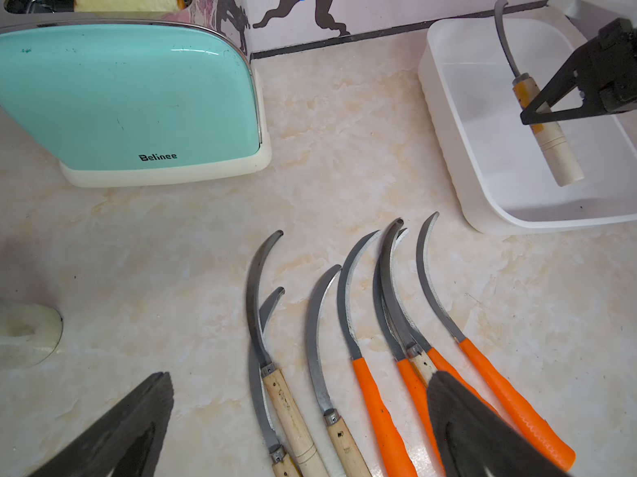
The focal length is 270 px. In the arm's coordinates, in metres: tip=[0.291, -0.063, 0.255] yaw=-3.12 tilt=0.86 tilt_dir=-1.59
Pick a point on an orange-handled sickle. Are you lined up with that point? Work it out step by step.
Orange-handled sickle: pixel (542, 437)
Where the gripper would land if it went straight down: (286, 365)
Offset right in the image ≈ 0.281 m
Offset up in the image ≈ -0.069 m
Image right, in the arm's axes = (cos(yaw), sin(yaw)) = (cos(-3.12), sin(-3.12)) = (-1.000, -0.022)
Image up, in the arm's axes = (-sin(yaw), cos(yaw)) = (0.022, -1.000)
Move = offset right * image right + offset up * image up = 0.281 * (-1.000, -0.022) + (-0.069) * (0.022, -1.000) = (-0.283, 0.063) m
New position = tip + move = (0.291, -0.063) + (-0.283, 0.063) = (0.008, 0.000) m
Distance to move = sqrt((-0.283)^2 + 0.063^2) = 0.290 m
Lined up (within 0.02 m)? 0.290 >= 0.02, so no
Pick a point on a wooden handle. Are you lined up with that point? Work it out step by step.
Wooden handle: pixel (303, 447)
Where the gripper would land if it went straight down: (286, 365)
Offset right in the image ≈ 0.016 m
Offset up in the image ≈ -0.070 m
Image right, in the arm's axes = (cos(yaw), sin(yaw)) = (cos(-3.12), sin(-3.12)) = (-1.000, -0.022)
Image up, in the arm's axes = (-sin(yaw), cos(yaw)) = (0.022, -1.000)
Move = offset right * image right + offset up * image up = 0.016 * (-1.000, -0.022) + (-0.070) * (0.022, -1.000) = (-0.018, 0.070) m
New position = tip + move = (0.291, -0.063) + (-0.018, 0.070) = (0.273, 0.007) m
Distance to move = sqrt((-0.018)^2 + 0.070^2) = 0.072 m
Lined up (within 0.02 m)? 0.072 >= 0.02, so no
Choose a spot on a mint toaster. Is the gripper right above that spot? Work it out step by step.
Mint toaster: pixel (134, 92)
Where the gripper would land if it went straight down: (286, 365)
Offset right in the image ≈ -0.148 m
Offset up in the image ≈ 0.224 m
Image right, in the arm's axes = (cos(yaw), sin(yaw)) = (cos(-3.12), sin(-3.12)) = (-1.000, -0.022)
Image up, in the arm's axes = (-sin(yaw), cos(yaw)) = (0.022, -1.000)
Move = offset right * image right + offset up * image up = -0.148 * (-1.000, -0.022) + 0.224 * (0.022, -1.000) = (0.153, -0.221) m
New position = tip + move = (0.291, -0.063) + (0.153, -0.221) = (0.444, -0.284) m
Distance to move = sqrt(0.153^2 + (-0.221)^2) = 0.269 m
Lined up (within 0.02 m)? 0.269 >= 0.02, so no
